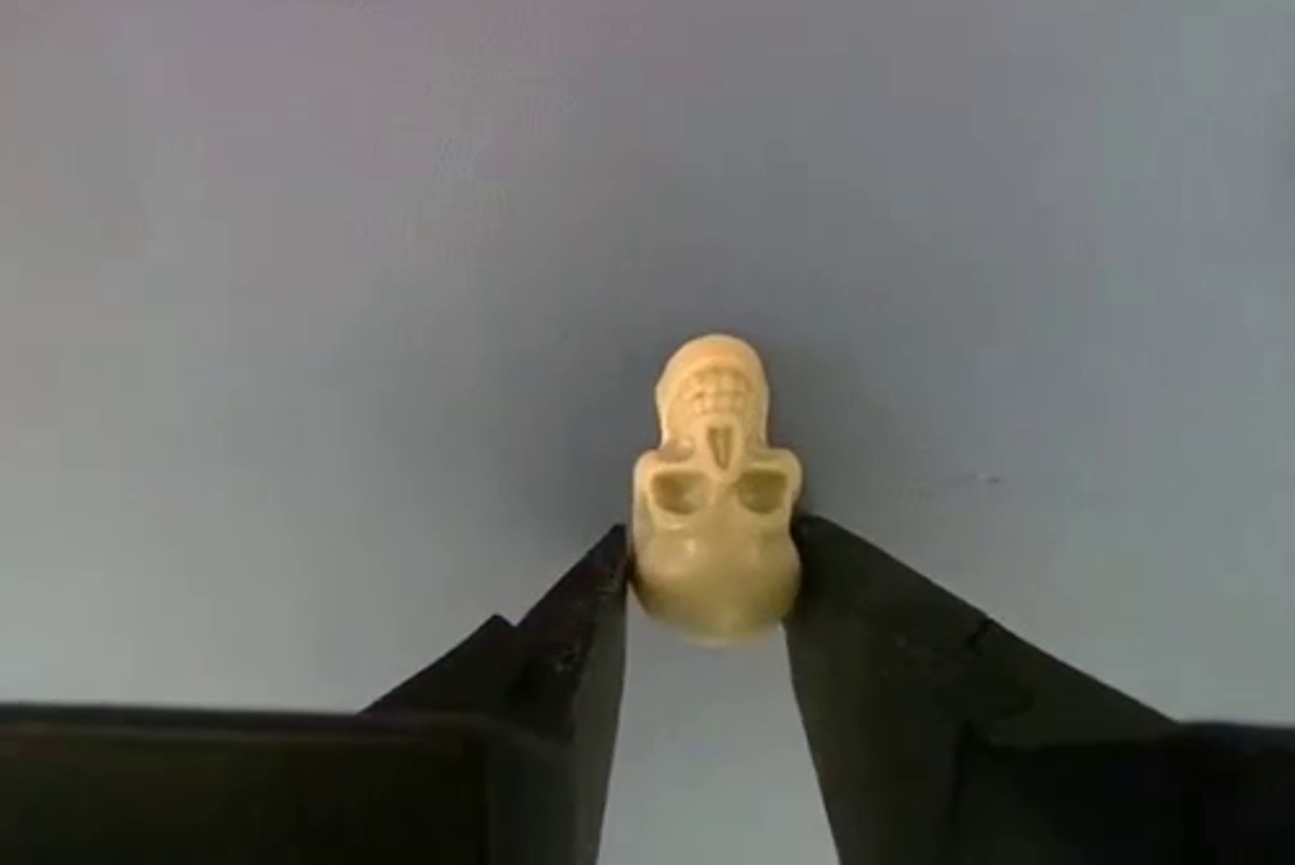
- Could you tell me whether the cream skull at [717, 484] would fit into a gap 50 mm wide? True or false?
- True.
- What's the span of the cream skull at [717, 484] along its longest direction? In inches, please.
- Roughly 1.4 in.
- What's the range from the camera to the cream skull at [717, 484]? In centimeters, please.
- It's roughly 9.5 cm from the lens.
